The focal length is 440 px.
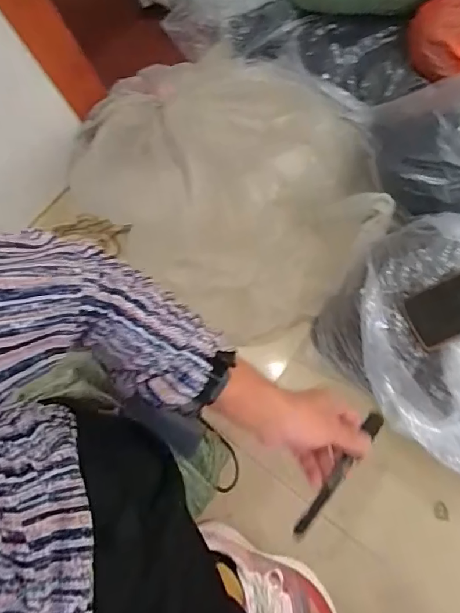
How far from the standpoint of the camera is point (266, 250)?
2.540 ft

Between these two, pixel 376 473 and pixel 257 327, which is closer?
pixel 376 473

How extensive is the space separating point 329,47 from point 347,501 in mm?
898

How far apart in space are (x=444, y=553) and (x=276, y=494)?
0.255 meters

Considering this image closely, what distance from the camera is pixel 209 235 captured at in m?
0.734

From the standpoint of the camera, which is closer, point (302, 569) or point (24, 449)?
point (24, 449)

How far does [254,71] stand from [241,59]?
0.215 ft

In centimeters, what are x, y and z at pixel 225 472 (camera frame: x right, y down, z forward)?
(-0.1, 24.7, 75.9)

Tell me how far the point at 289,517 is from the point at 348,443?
34.2 cm

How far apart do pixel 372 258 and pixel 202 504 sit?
0.392 m

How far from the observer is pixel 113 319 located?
35.3 centimetres

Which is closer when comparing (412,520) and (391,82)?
(412,520)

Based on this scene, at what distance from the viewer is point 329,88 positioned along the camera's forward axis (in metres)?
0.889

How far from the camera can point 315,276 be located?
839 millimetres

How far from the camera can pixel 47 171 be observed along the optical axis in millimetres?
778

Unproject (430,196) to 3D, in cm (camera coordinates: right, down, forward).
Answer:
(34.4, -19.1, 69.2)

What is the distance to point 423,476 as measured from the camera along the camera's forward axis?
0.710 m

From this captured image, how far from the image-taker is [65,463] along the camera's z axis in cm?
36.1

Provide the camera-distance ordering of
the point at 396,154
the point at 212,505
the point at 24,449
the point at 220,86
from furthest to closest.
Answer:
the point at 220,86 > the point at 212,505 > the point at 396,154 > the point at 24,449

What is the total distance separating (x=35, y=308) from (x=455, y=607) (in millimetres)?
705

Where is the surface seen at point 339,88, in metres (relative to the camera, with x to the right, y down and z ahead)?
(0.244, -0.490, 0.880)

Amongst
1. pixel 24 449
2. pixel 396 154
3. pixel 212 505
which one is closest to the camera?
pixel 24 449

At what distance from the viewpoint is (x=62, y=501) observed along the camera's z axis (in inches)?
13.76
